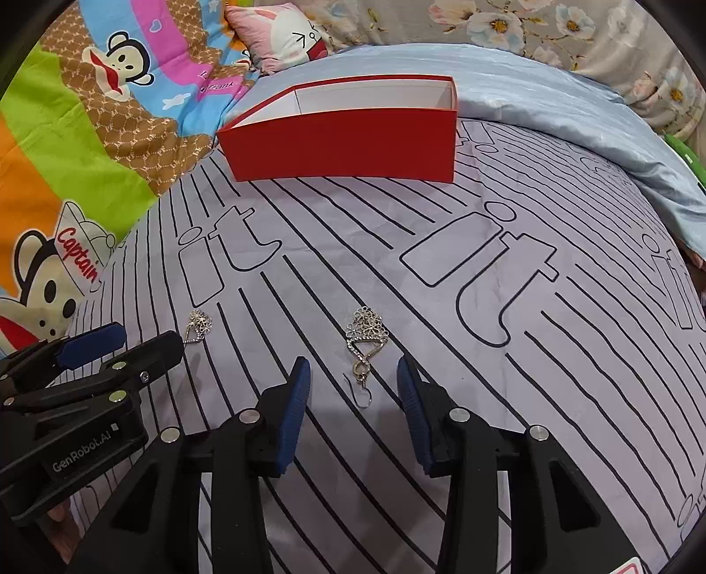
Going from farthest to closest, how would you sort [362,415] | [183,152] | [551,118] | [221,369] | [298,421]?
[183,152]
[551,118]
[221,369]
[362,415]
[298,421]

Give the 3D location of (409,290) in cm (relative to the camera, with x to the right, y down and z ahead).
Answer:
(3.1, -0.4, 15.3)

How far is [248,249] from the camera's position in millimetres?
193

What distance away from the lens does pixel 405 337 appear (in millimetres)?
138

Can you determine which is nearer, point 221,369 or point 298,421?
point 298,421

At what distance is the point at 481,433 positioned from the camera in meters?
0.07

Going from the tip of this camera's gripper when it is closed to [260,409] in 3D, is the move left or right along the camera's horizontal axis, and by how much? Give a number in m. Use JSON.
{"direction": "left", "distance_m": 0.033}

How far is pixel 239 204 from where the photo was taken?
0.23 m

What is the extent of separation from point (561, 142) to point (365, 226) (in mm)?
328

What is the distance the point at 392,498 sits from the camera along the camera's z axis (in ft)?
0.31

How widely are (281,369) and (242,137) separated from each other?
219mm

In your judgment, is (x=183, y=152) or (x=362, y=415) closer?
(x=362, y=415)

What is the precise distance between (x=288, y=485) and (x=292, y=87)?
454 millimetres

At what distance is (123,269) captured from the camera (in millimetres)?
216

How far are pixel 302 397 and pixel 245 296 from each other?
0.09 metres

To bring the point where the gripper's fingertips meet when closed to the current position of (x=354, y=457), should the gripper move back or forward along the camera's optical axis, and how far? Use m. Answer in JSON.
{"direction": "back", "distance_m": 0.022}

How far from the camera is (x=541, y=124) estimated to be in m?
0.25

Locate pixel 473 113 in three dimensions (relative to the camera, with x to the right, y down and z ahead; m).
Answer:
(0.163, -0.251, 0.287)

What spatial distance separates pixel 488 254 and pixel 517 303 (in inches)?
1.53

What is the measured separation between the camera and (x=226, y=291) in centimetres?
17.4

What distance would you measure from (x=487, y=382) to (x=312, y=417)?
0.09 m

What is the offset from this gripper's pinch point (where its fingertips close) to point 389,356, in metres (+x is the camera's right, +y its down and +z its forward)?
(0.016, -0.007, 0.004)

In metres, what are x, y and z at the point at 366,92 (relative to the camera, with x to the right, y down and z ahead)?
(0.016, -0.280, 0.300)

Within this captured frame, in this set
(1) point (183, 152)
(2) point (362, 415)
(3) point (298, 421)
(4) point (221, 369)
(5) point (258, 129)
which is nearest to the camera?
(3) point (298, 421)

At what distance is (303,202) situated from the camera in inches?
8.50

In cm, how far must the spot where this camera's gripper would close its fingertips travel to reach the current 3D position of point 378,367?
1.1

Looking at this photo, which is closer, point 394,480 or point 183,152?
point 394,480
